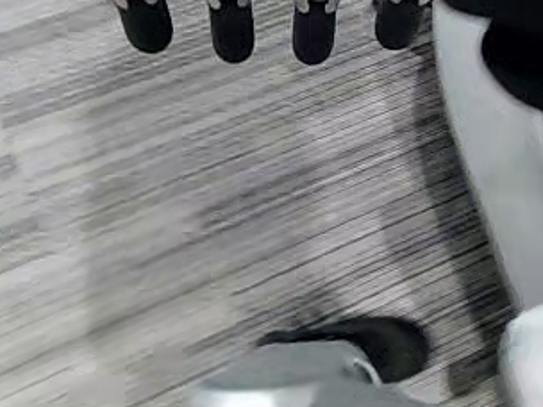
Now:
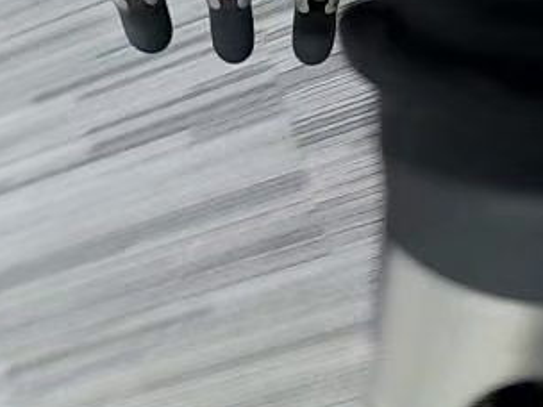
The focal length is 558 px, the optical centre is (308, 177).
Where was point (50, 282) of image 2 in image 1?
out of view
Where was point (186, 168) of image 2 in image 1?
out of view
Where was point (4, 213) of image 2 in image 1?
out of view
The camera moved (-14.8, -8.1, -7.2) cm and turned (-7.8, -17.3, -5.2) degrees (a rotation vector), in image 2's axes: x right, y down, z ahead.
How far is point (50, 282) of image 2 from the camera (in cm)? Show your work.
In image 1: out of view, so can't triangulate
Depth by eye ≈ 74.5 cm
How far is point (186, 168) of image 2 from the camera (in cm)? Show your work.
In image 1: out of view, so can't triangulate
Depth by eye ≈ 71.3 cm
